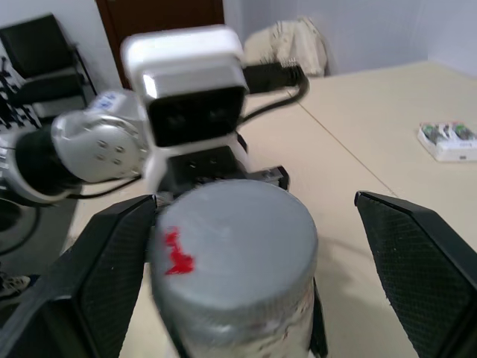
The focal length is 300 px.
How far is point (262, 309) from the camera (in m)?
0.069
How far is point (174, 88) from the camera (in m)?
0.107
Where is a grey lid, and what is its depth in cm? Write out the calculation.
Pixel: (247, 233)
Opposite edges: (152, 252), (316, 252)
Span in pixels = 316 - 152 = 164 px
Real span ≈ 4.6 cm
Distance from the camera = focal length × real span / span in pixels = 300 × 4.6 / 164 = 8.4 cm
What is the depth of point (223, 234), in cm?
8.4
